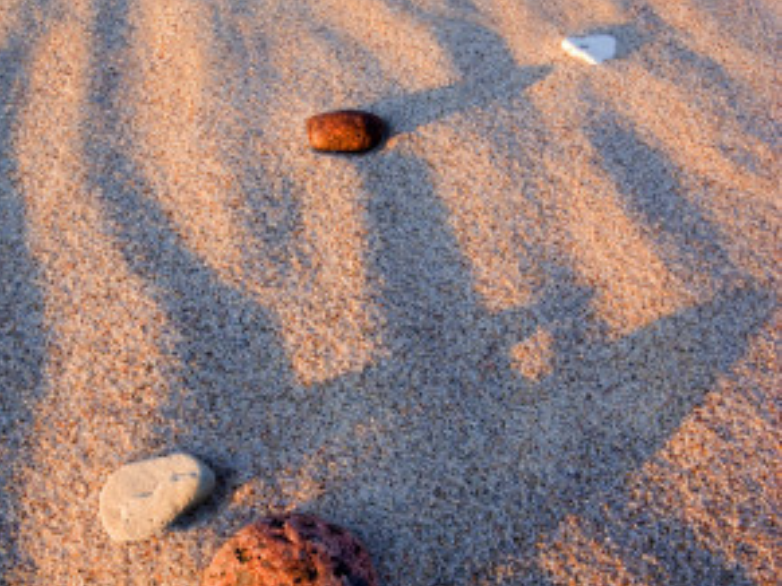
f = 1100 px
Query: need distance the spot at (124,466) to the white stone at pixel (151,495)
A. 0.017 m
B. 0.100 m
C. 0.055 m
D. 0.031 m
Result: A
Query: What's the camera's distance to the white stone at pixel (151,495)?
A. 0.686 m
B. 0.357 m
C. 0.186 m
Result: B
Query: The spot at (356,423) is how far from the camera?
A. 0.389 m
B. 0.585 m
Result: A
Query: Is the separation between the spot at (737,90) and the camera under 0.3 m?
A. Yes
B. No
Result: B
